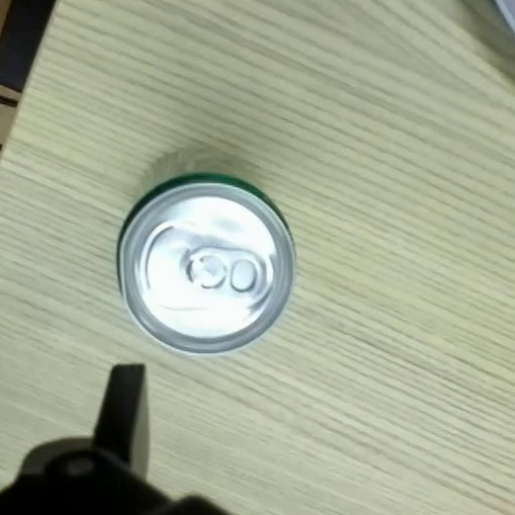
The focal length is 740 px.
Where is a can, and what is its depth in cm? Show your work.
Pixel: (207, 251)
Endpoints: (206, 172), (206, 353)
Span in pixels = 353 - 172 = 181 px
True span ≈ 5.6 cm
Distance = focal length × true span / span in pixels = 740 × 5.6 / 181 = 22.9 cm
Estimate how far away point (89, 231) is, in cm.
32.7
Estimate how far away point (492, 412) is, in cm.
35.4
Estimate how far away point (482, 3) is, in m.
0.300
